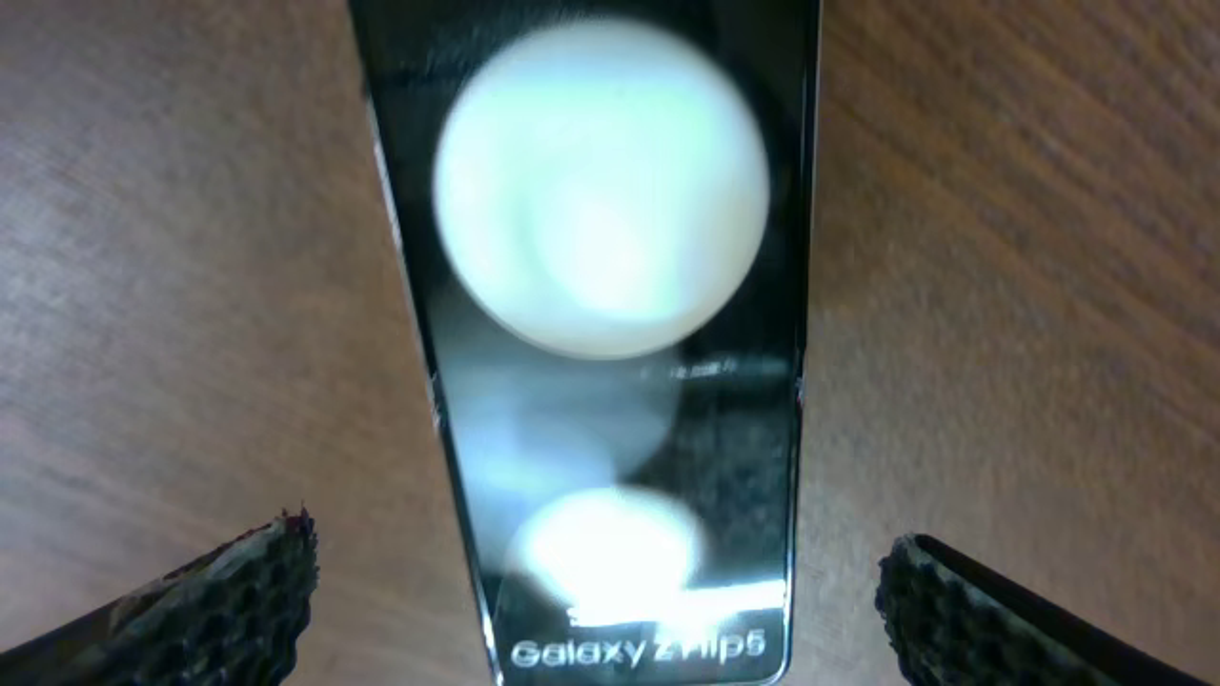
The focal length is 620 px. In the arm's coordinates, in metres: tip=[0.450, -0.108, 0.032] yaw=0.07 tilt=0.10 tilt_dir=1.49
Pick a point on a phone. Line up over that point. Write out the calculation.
Phone: pixel (620, 416)
Spot straight below the gripper: (603, 455)
Gap right in the image ≈ 0.003 m
Gap up in the image ≈ 0.009 m
Image right, in the arm's axes = (cos(yaw), sin(yaw)) = (cos(0.07), sin(0.07)) = (0.998, 0.070)
Image up, in the arm's axes = (-sin(yaw), cos(yaw)) = (-0.070, 0.998)
Move = gap right × image right + gap up × image up = 0.003 × (0.998, 0.070) + 0.009 × (-0.070, 0.998) = (0.002, 0.009) m
Goal = tip + move = (0.450, -0.108) + (0.002, 0.009) = (0.452, -0.099) m
Distance to move = √(0.002² + 0.009²) = 0.009 m
Lined up before moving (within 0.02 m)? 0.009 < 0.02, so yes
